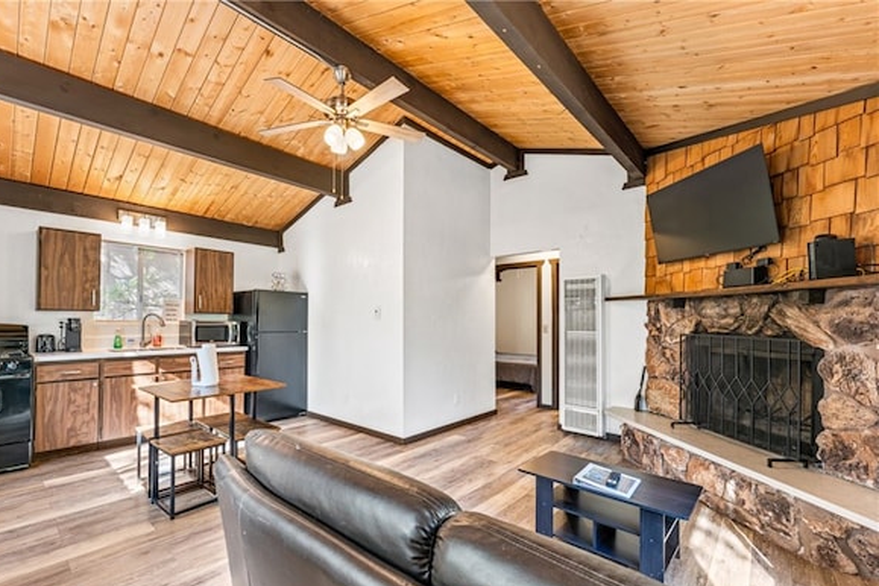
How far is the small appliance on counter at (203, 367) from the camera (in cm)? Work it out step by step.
Endpoints: (203, 343), (207, 387)
Real size ≈ 33.5 cm
Apparent size = √((207 - 203)² + (387 - 343)²) = 44 px
Focal length ≈ 410 px
Distance = focal length × real size / apparent size = 410 × 33.5 / 44 = 312.2 cm
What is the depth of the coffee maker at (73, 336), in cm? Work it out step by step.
Endpoints: (72, 317), (72, 352)
Real size ≈ 36.4 cm
Apparent size = 352 - 317 = 35 px
Distance = focal length × real size / apparent size = 410 × 36.4 / 35 = 426.4 cm
